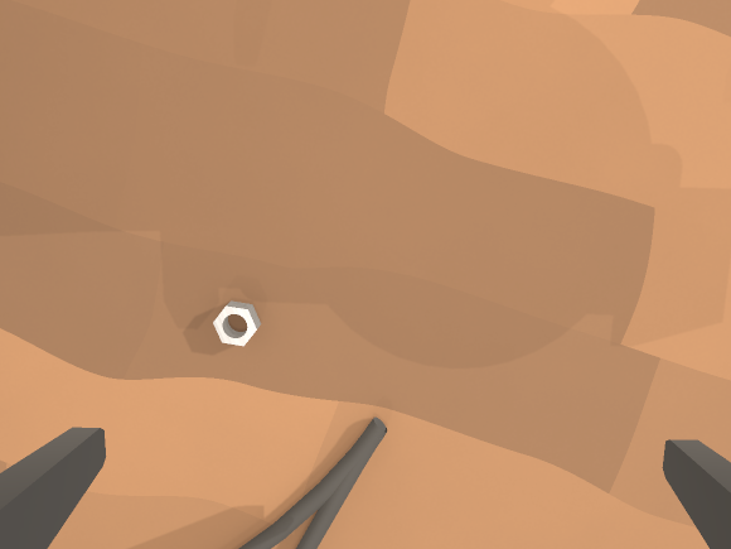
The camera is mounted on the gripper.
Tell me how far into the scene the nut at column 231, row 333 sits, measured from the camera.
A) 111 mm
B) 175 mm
B) 175 mm
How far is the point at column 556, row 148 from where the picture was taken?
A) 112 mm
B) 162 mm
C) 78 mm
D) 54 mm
B) 162 mm
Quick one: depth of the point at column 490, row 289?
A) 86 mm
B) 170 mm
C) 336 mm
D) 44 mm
B) 170 mm
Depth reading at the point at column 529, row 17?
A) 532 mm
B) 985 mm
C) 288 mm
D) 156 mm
D) 156 mm
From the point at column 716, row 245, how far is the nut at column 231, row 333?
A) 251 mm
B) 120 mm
B) 120 mm
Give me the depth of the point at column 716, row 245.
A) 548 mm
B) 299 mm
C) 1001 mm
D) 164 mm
D) 164 mm
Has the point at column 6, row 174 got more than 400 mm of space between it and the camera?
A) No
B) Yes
A) No
